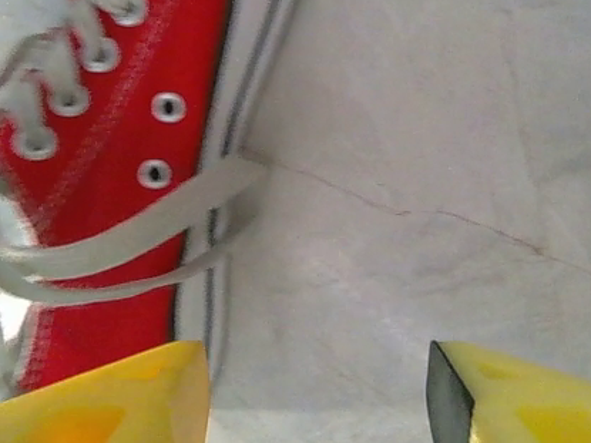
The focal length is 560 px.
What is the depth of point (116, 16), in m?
0.153
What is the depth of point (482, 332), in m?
0.143
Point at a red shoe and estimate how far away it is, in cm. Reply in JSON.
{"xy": [108, 126], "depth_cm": 15.7}
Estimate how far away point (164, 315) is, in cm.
16.8
